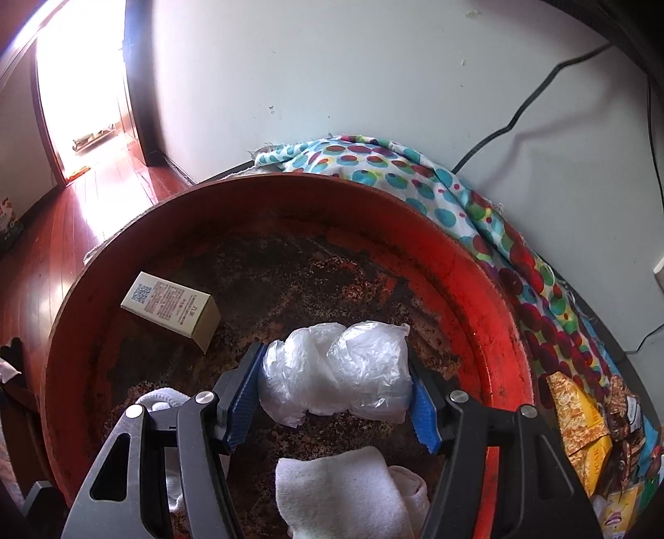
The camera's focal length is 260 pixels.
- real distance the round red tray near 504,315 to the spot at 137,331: 10 inches
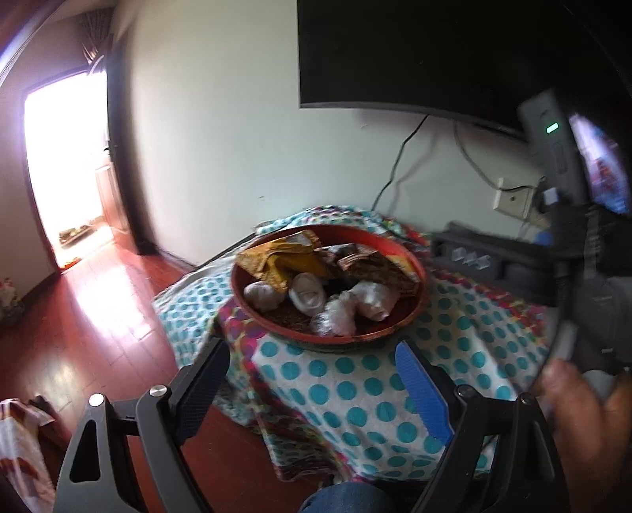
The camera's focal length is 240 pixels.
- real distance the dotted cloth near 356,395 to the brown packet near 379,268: 7 inches
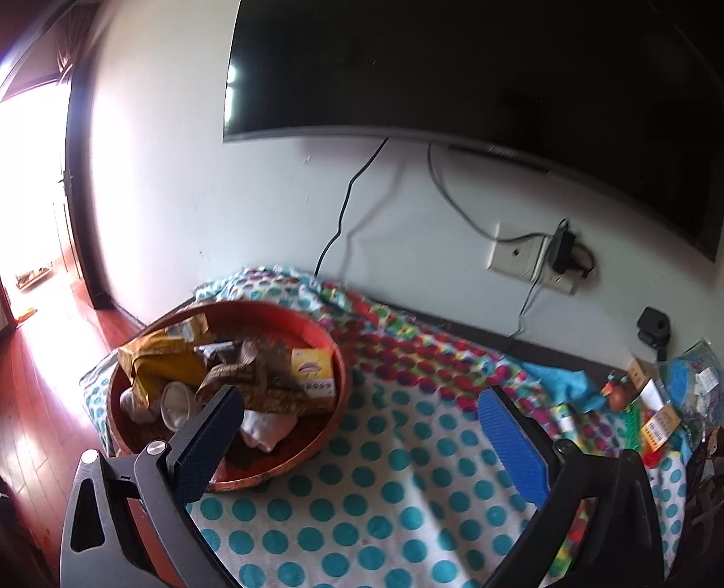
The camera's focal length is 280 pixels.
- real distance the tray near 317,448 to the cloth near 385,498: 3 inches
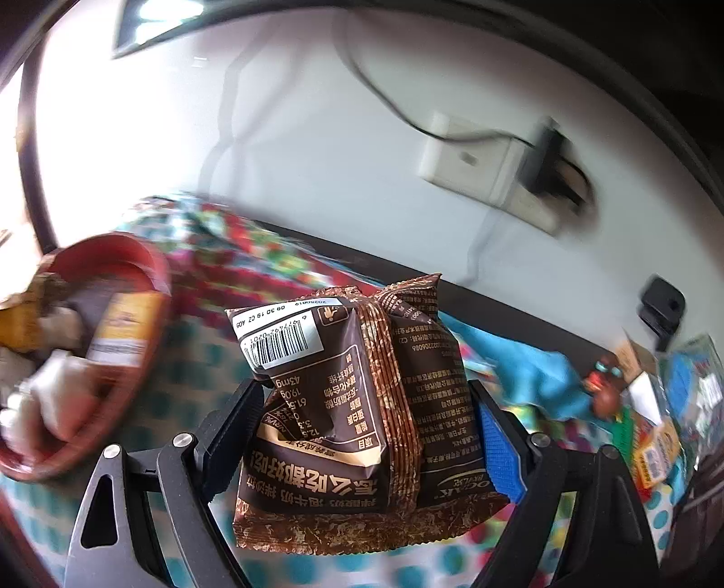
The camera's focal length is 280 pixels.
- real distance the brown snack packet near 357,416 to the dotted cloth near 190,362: 7 inches
